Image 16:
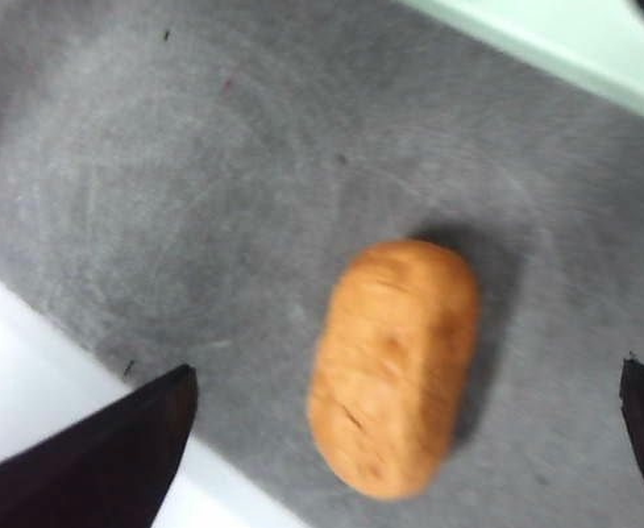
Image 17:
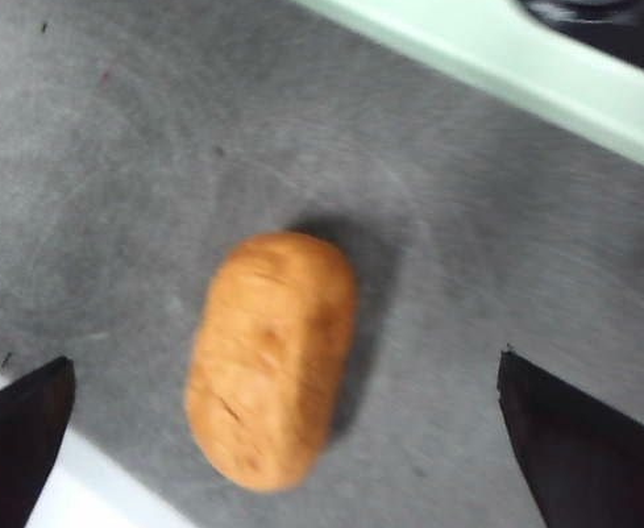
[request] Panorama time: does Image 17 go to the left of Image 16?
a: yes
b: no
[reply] b
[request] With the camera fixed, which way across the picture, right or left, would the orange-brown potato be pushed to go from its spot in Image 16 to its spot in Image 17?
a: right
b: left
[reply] b
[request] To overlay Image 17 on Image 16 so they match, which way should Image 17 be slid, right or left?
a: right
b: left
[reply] a
